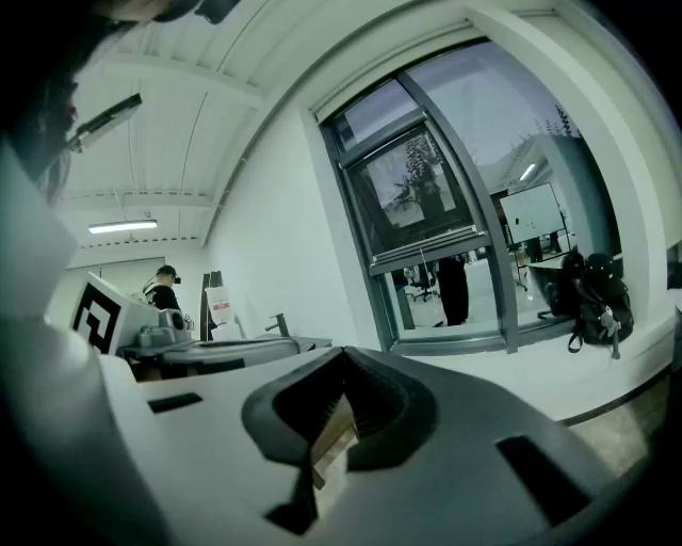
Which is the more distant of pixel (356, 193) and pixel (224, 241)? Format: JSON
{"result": "pixel (224, 241)"}
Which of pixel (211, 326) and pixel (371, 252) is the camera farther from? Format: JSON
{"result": "pixel (211, 326)"}
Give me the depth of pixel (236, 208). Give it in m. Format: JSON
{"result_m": 1.8}
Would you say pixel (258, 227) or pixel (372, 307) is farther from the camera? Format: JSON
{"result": "pixel (258, 227)"}
